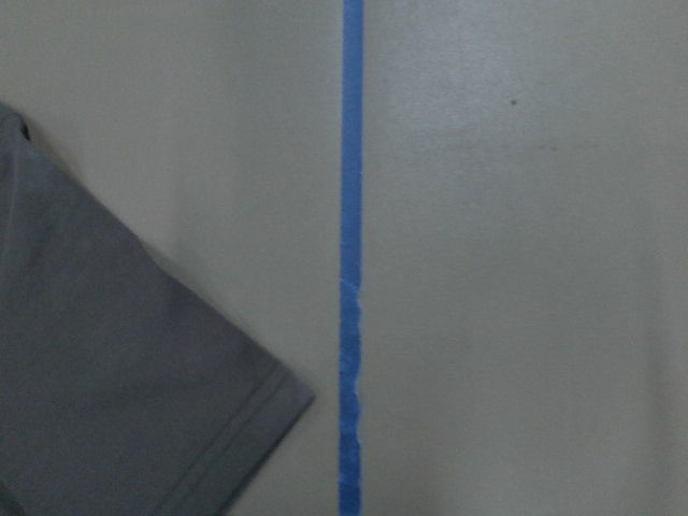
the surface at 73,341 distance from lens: 0.244 metres
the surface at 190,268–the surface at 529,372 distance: 0.165 metres
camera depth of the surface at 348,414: 0.227 metres
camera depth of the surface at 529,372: 0.220 metres
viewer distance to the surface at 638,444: 0.213 metres
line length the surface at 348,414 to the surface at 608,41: 0.212 metres
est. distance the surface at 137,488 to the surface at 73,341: 0.077 metres
